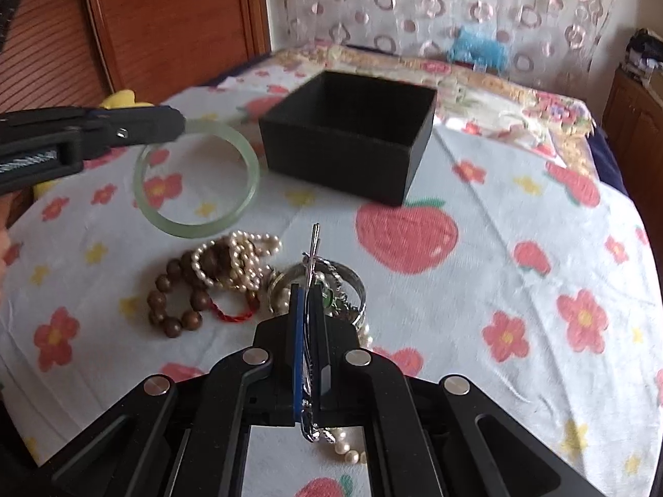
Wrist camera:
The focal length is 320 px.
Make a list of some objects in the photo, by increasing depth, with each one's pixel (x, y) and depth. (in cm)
white pearl necklace: [248, 271]; 18.7 cm
red braided bracelet: [253, 302]; 19.4 cm
silver bangle: [334, 274]; 19.5 cm
brown wooden bead bracelet: [215, 262]; 19.6 cm
black open box: [389, 188]; 23.4 cm

